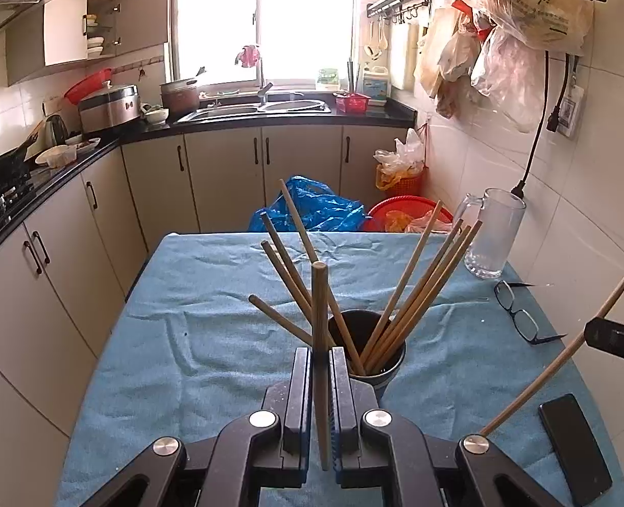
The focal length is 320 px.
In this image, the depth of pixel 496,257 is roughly 492 millimetres.
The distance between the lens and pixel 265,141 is 1360 millimetres.
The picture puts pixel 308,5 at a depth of 1461 millimetres.
